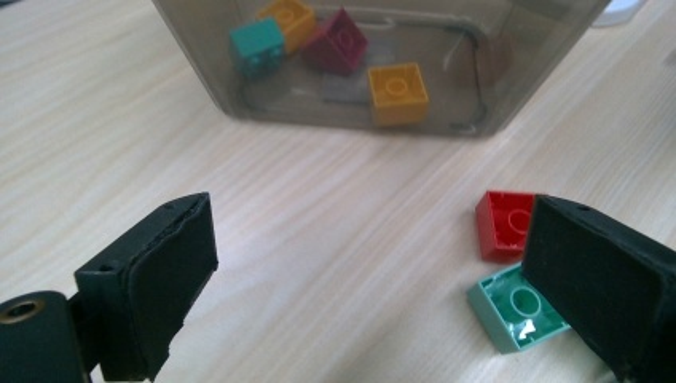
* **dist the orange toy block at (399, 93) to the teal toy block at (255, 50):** 8.0 cm.
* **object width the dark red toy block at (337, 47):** 2.8 cm.
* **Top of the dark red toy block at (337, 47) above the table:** 8.3 cm.
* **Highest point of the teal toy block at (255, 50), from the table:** 7.8 cm.
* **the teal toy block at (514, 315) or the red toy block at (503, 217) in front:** The teal toy block.
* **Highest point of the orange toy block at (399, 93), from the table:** 5.5 cm.
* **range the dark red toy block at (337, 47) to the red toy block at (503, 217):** 12.0 cm.
